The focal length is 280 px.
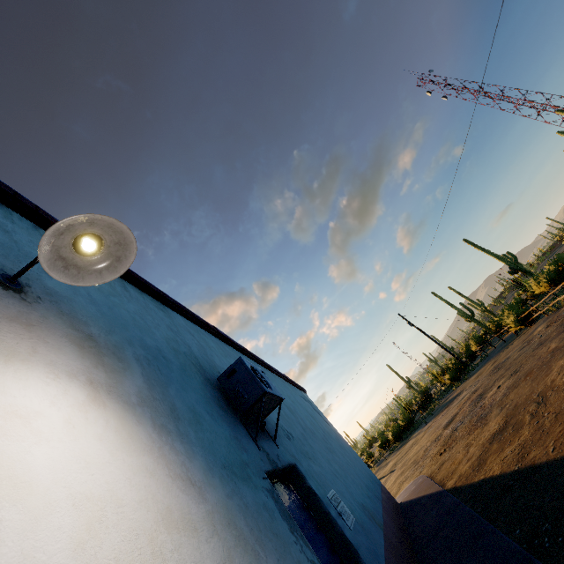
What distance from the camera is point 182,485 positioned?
158cm

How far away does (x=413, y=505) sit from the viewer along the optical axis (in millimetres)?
8078

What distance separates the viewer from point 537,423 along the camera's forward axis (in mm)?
5520

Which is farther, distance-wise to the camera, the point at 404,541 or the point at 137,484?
the point at 404,541

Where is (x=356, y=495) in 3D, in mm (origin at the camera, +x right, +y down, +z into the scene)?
(1338, 3839, 5066)

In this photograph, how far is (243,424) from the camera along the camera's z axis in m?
3.07

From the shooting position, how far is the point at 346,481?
17.4 feet

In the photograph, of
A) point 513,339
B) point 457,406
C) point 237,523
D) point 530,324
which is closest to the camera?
point 237,523

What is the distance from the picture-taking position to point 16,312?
1529 millimetres

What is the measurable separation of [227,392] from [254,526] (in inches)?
59.6

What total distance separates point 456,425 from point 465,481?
654cm

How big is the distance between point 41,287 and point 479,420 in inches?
474

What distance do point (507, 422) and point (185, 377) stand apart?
8158 millimetres

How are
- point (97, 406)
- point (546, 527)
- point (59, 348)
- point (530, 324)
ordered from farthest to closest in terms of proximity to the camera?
point (530, 324)
point (546, 527)
point (59, 348)
point (97, 406)

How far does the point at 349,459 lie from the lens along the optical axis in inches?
309

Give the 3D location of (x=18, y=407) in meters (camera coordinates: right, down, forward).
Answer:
(-1.06, 0.51, 1.14)

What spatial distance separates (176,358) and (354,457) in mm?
8639

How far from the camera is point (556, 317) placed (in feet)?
44.8

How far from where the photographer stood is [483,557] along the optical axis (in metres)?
3.64

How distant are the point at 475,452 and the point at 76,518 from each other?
9158 millimetres

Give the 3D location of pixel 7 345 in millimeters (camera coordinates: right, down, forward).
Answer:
(-1285, 295, 1320)

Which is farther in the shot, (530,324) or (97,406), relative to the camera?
(530,324)

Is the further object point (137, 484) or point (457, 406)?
point (457, 406)
